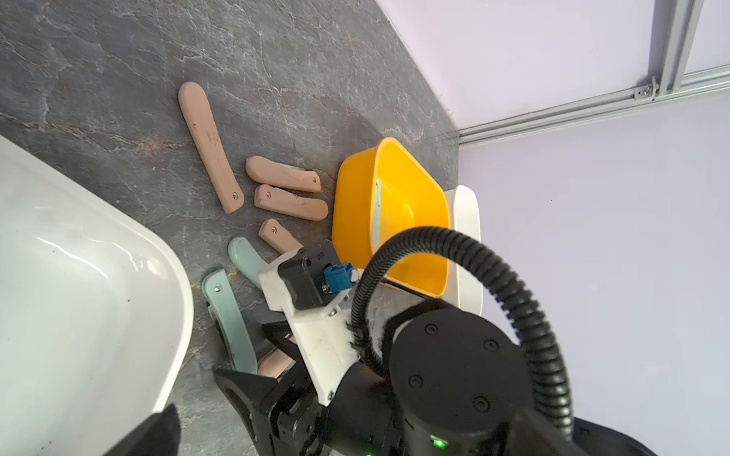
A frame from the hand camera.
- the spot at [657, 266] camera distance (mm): 697
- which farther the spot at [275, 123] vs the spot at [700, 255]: spot at [700, 255]
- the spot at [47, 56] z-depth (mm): 189
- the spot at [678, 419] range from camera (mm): 632
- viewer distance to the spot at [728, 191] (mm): 674
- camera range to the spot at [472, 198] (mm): 719
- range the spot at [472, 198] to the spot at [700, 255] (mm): 402
